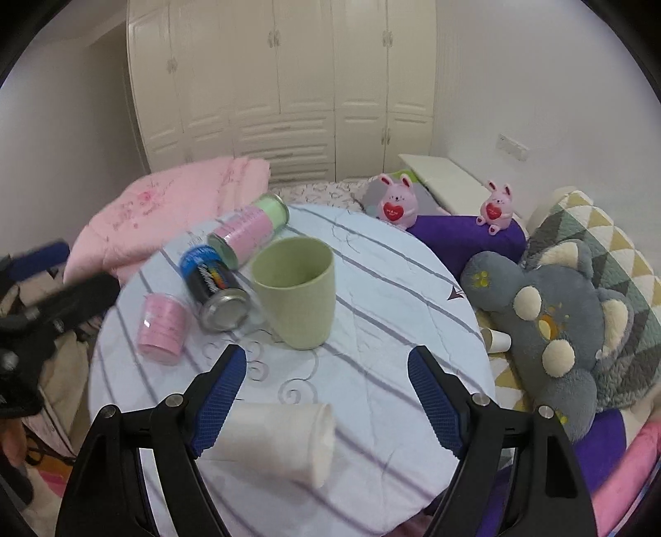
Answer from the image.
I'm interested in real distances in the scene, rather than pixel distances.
[request] For the log: distance between the point at (342, 179) and the point at (154, 188)?
[reply] 1.411 m
[request] I'm trying to figure out if the point at (523, 245) or the point at (387, 241) is closer to the camera. Which?
[reply] the point at (387, 241)
[request] How far from the camera would you say the point at (342, 179) is?
[reply] 1.951 m
[request] camera to the point at (510, 390) distance pls
[reply] 0.498 m
